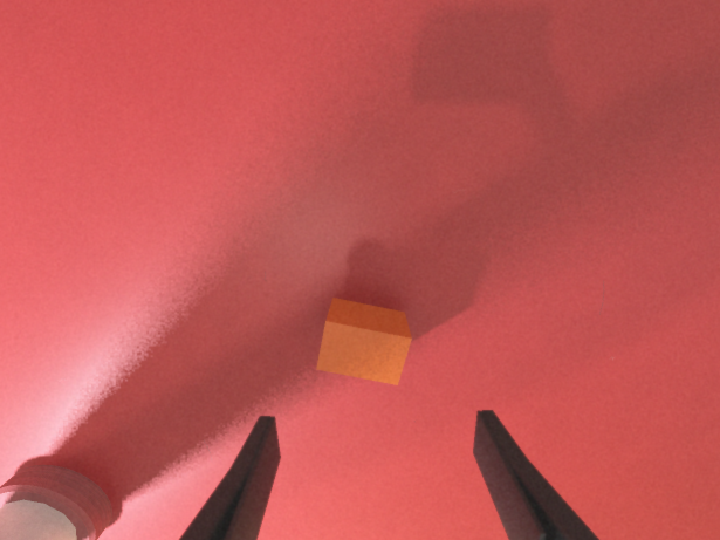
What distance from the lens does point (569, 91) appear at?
0.157 metres

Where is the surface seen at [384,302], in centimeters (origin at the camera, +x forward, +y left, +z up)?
(19.6, -1.6, -2.2)

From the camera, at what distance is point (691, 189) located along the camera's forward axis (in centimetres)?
16.9

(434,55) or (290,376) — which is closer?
(434,55)

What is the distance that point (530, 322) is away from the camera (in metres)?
0.197

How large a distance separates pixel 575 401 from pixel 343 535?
0.234m

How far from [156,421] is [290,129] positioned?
24.3 centimetres

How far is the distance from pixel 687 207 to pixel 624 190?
4.1 cm

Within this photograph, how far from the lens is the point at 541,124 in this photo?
162mm

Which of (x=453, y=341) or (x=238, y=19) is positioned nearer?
(x=238, y=19)

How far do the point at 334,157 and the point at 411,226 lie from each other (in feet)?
0.203

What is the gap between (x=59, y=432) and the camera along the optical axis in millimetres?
238

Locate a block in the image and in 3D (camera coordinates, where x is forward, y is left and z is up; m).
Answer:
(364, 341), at (0.166, -0.003, -0.041)

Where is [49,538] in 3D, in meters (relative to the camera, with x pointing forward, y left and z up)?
(0.225, 0.239, -0.207)

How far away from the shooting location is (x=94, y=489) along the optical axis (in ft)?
0.824

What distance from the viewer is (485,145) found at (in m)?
0.166

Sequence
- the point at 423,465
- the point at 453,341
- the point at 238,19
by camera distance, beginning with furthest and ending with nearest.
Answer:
the point at 423,465
the point at 453,341
the point at 238,19

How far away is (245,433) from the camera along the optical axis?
23.3cm
